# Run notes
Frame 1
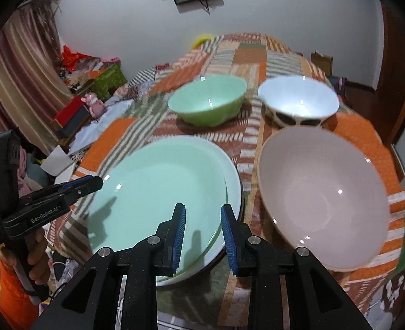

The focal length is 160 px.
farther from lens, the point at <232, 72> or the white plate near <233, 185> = point at <232, 72>
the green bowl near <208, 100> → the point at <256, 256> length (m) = 0.312
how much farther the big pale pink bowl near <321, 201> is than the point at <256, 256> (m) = 0.076
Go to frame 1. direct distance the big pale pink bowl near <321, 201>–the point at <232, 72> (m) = 0.436
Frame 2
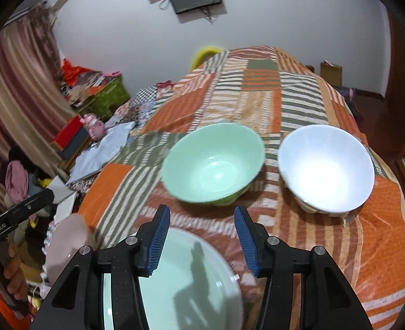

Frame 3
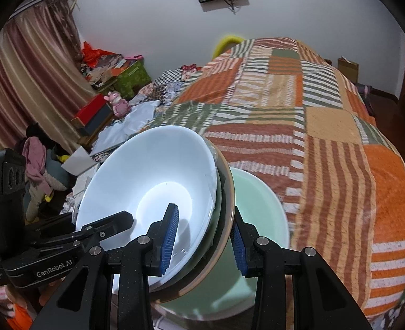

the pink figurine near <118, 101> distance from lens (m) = 0.949
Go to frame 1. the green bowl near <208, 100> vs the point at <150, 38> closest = green bowl near <208, 100>
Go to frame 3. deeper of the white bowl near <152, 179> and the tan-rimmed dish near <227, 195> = white bowl
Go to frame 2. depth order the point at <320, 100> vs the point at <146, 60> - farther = point at <146, 60>
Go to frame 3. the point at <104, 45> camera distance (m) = 1.330
